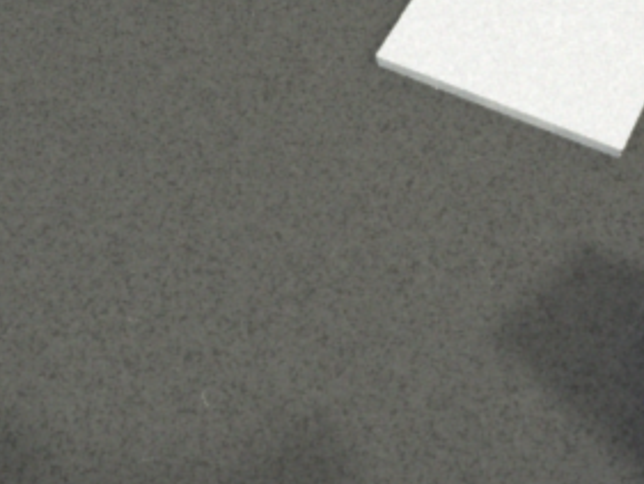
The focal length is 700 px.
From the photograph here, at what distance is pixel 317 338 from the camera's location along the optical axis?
0.793 feet

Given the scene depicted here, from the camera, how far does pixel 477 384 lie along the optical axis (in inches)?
8.88

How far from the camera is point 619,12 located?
28.0 centimetres

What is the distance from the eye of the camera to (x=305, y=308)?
248mm

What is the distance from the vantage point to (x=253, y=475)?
223 millimetres

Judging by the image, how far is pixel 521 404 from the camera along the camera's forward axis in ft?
0.723

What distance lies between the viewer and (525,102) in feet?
0.877

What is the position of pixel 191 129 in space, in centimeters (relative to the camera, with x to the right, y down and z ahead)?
(-5.1, -4.4, 29.0)

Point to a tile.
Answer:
(546, 19)

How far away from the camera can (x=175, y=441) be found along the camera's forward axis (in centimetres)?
23.3

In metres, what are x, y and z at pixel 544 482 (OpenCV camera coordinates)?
(0.070, 0.076, 0.208)
